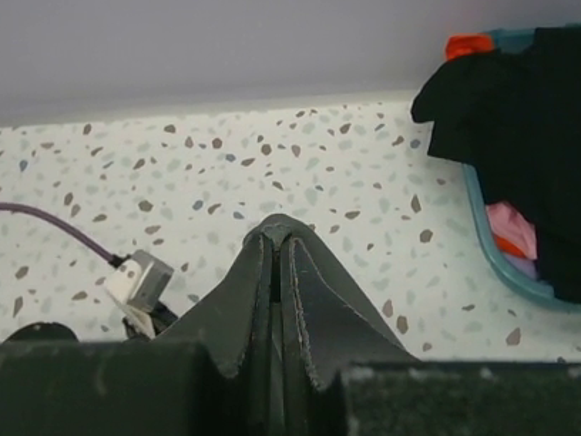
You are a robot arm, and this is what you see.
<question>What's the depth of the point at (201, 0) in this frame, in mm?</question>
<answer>650 mm</answer>
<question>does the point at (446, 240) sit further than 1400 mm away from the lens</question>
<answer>no</answer>
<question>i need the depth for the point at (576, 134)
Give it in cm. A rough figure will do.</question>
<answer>60 cm</answer>
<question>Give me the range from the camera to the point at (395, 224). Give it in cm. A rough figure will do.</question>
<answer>68 cm</answer>
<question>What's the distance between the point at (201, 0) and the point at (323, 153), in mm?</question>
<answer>248 mm</answer>
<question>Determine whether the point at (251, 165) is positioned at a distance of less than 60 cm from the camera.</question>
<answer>no</answer>
